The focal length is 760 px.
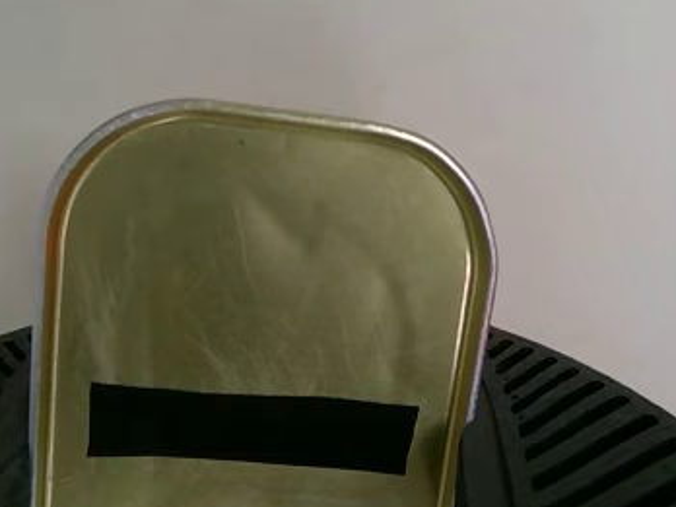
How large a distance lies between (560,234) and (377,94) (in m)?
0.052

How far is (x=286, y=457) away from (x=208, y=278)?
2.7 cm

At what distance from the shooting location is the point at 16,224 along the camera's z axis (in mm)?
174

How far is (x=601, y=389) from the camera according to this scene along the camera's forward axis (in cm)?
10.5

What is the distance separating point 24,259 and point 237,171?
0.323 feet

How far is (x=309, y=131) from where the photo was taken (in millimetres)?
99

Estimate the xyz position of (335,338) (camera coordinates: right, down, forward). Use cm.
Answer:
(0.0, 1.2, 10.2)

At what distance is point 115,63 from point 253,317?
95mm

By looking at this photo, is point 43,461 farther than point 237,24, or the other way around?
point 237,24

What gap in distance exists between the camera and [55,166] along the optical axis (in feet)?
0.567

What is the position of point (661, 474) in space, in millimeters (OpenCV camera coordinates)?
(36, 25, 85)

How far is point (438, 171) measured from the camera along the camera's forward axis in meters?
0.102

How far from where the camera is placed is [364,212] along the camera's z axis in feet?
0.332

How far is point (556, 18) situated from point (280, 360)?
111 mm

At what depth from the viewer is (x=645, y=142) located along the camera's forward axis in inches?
6.82

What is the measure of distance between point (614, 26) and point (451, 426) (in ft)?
0.356

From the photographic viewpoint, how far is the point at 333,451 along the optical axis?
0.103 m

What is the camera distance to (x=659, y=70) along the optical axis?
0.563 ft

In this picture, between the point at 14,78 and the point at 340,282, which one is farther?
the point at 14,78

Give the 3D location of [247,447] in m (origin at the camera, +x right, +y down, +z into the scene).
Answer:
(-0.012, 0.026, 0.102)

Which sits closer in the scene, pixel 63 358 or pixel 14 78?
pixel 63 358
